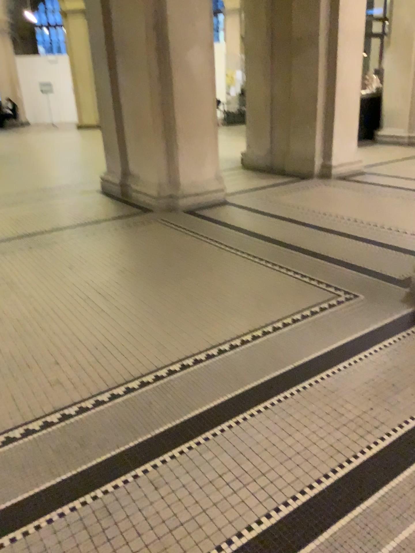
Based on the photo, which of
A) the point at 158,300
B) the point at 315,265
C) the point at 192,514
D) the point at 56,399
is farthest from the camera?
the point at 315,265

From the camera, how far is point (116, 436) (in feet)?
6.27

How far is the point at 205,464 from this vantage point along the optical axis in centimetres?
174

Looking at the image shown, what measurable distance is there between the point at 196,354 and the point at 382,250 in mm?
2146

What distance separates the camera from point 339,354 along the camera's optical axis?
2400 mm

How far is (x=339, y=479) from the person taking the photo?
165 centimetres

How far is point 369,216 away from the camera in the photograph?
476 cm

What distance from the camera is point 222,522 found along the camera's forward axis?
1.51 m

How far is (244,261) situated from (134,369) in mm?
1641

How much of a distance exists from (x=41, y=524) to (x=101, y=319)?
1.48m

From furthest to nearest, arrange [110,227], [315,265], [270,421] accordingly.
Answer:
[110,227]
[315,265]
[270,421]

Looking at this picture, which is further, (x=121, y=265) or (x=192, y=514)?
(x=121, y=265)

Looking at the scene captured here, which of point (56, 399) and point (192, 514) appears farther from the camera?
point (56, 399)

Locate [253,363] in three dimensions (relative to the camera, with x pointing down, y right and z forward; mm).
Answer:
(482, 241, 2383)

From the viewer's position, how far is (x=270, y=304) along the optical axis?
2.98m

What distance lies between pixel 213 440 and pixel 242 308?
46.8 inches

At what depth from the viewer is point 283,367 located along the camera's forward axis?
2324 millimetres

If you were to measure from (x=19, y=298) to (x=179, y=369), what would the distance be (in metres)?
1.55

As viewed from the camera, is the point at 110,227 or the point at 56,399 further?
the point at 110,227

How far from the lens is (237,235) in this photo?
172 inches

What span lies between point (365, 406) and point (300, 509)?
0.64 meters

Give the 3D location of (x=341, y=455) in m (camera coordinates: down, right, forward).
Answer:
(0.71, 0.52, 1.75)

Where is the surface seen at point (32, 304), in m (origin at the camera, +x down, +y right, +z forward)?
(0.24, -1.21, 3.17)
